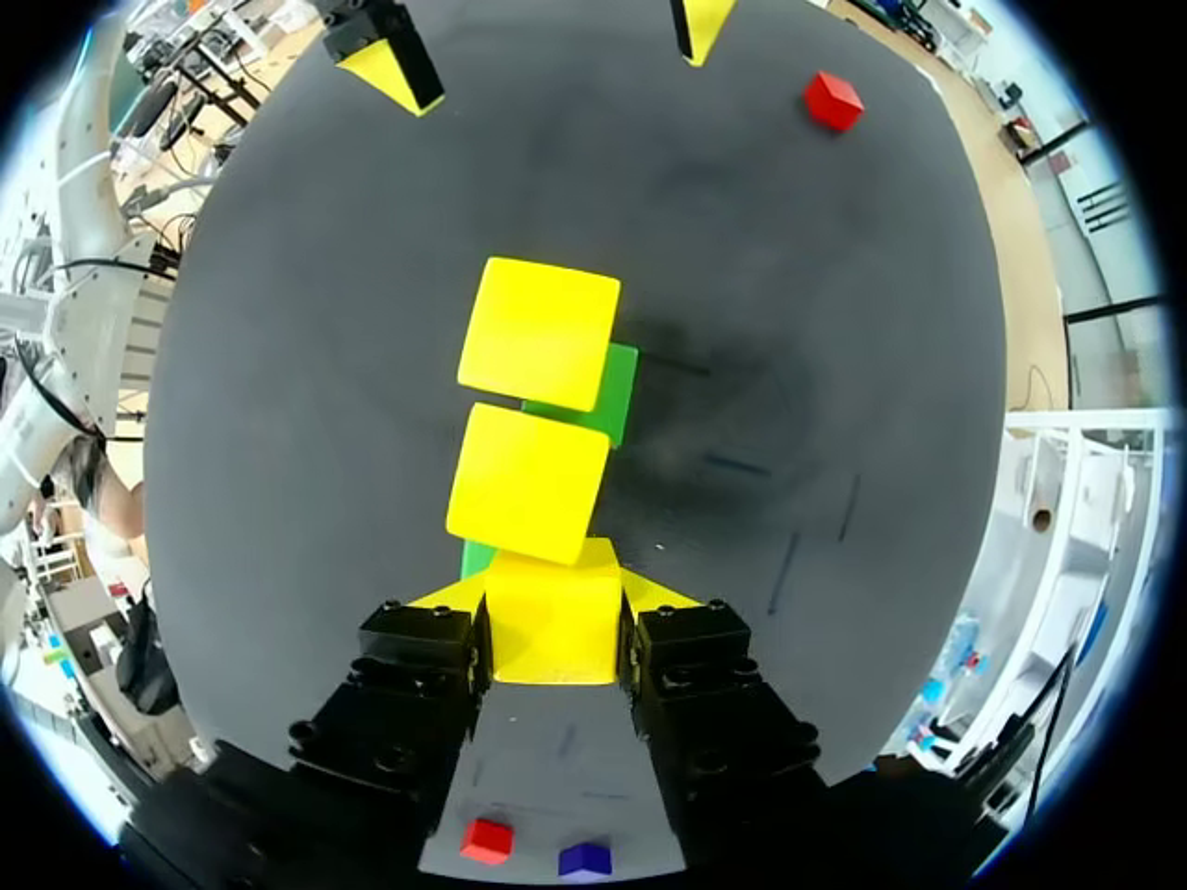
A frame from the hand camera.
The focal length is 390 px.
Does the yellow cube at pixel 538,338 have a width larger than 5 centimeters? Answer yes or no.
No.

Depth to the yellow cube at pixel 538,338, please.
~8.2 centimeters.

